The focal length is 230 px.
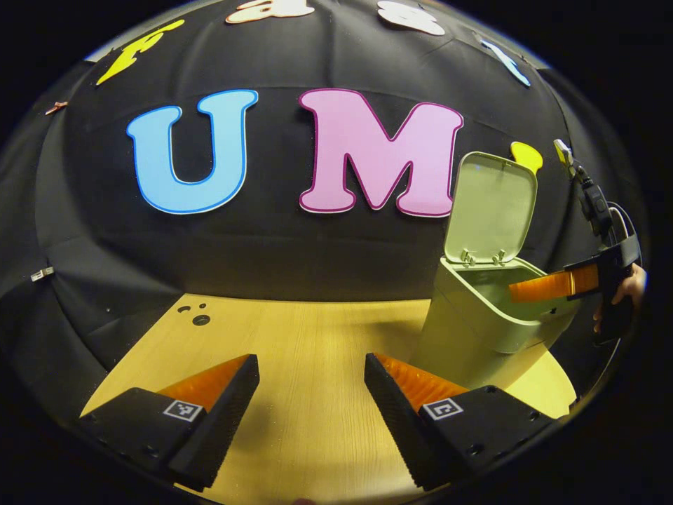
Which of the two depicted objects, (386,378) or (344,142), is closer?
(386,378)

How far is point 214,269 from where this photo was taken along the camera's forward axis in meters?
0.525

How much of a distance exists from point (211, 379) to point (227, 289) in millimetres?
533

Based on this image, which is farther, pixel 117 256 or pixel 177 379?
pixel 117 256

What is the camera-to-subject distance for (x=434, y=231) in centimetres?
48.5

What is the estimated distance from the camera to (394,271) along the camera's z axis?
0.554 metres

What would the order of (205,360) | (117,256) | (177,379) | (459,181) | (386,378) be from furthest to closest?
(117,256) > (205,360) > (177,379) > (459,181) > (386,378)

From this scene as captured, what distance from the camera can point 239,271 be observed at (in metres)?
0.534

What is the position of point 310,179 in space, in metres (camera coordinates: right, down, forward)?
(-0.046, -0.161, 0.412)

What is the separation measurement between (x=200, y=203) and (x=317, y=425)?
54.2cm

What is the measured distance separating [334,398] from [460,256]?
1.182 ft

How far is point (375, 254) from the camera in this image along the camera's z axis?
0.526 metres

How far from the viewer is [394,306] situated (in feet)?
2.092

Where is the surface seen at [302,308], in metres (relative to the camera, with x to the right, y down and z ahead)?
(-0.095, 0.183, 0.618)

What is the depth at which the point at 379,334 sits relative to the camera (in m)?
0.520

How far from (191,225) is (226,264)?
0.478 feet

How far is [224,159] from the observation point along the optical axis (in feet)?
1.197

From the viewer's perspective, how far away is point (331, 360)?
0.432 meters

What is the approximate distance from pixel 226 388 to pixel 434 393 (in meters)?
0.110

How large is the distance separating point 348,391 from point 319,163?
0.496 m

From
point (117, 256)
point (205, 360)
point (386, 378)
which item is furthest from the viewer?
point (117, 256)

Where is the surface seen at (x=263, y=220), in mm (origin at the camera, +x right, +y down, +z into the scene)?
(-154, -78, 453)

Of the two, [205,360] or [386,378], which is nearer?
[386,378]
